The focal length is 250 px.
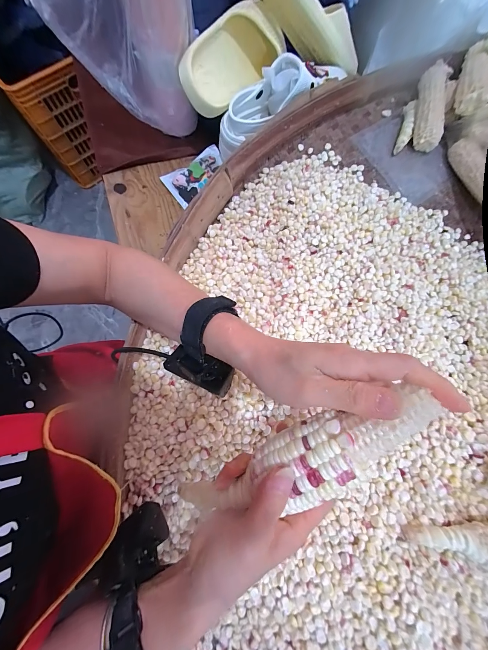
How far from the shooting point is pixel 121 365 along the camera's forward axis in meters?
0.296

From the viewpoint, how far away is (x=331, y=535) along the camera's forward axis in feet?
0.887

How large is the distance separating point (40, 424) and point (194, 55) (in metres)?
0.477

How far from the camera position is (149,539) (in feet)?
0.698

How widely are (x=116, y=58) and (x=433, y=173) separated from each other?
0.517 meters

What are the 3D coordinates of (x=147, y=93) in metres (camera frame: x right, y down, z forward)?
(-0.144, -0.347, 0.379)

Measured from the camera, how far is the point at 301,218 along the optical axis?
1.240 ft

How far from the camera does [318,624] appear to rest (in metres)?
0.255

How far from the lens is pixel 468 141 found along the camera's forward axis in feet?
1.261

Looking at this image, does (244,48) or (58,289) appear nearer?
(58,289)

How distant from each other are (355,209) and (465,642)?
1.694ft

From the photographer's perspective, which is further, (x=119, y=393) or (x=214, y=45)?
(x=214, y=45)

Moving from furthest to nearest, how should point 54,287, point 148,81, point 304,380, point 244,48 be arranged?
point 244,48 → point 148,81 → point 54,287 → point 304,380

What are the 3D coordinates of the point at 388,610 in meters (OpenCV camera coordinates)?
(0.143, 0.282, 0.249)

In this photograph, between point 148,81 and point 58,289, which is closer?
point 58,289

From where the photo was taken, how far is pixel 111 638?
0.183 m

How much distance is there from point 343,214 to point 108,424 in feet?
1.389

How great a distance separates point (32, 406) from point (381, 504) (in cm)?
35.2

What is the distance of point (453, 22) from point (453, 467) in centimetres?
65.2

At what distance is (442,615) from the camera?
0.808 feet

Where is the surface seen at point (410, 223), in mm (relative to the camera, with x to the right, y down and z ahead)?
(255, -156, 386)

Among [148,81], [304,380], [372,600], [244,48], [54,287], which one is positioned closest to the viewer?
[304,380]

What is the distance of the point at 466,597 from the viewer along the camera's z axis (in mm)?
258
